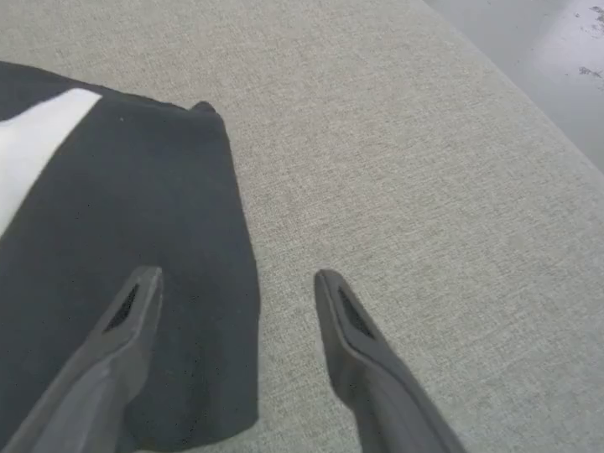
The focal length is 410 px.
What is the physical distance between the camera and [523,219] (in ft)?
0.751

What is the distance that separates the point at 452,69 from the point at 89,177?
23.2 centimetres

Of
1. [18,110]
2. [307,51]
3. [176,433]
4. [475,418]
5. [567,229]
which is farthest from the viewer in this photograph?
[307,51]

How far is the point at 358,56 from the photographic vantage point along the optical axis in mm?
277

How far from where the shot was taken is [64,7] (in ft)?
0.850

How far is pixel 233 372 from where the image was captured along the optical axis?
0.158 metres

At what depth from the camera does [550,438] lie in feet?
0.576

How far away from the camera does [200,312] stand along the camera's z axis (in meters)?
0.164

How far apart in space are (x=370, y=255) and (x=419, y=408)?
0.126m

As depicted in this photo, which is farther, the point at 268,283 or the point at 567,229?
the point at 567,229

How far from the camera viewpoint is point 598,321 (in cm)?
20.6

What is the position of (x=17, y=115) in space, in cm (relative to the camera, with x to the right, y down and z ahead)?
(-14.8, -5.9, 19.4)

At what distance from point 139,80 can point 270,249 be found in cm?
13.2

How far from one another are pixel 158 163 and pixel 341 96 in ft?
0.390

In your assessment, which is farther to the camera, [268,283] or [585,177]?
[585,177]

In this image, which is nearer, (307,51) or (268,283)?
(268,283)

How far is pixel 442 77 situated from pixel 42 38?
0.253 metres

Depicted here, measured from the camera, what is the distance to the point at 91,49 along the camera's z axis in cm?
23.9

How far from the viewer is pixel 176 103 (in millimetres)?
226

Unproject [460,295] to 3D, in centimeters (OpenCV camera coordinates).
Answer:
(7.0, 3.1, 20.0)

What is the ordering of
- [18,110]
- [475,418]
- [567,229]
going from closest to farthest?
1. [475,418]
2. [18,110]
3. [567,229]

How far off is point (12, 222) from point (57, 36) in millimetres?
152

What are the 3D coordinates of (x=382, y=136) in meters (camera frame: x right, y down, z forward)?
(0.043, -0.050, 0.243)
